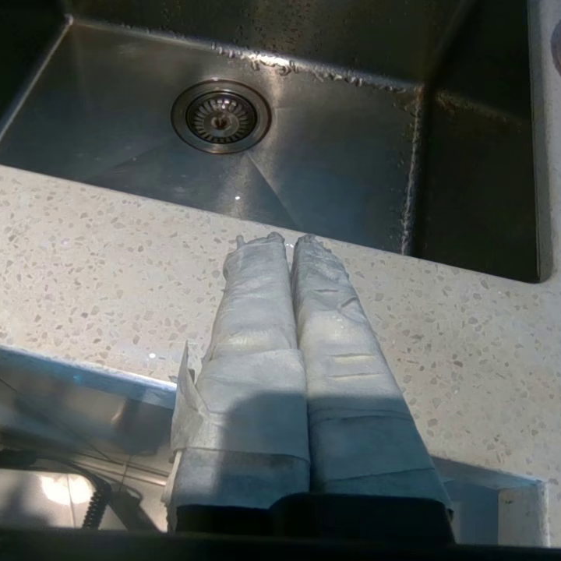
Judging by the image, how wide do you think the drain at pixel x=220, y=110 is?
(a) 11.6 cm
(b) 3.4 cm
(c) 6.2 cm
a
From where this photo was taken, how far away is the drain at pixel x=220, y=110?
(a) 31.5 cm
(b) 60.3 cm
b
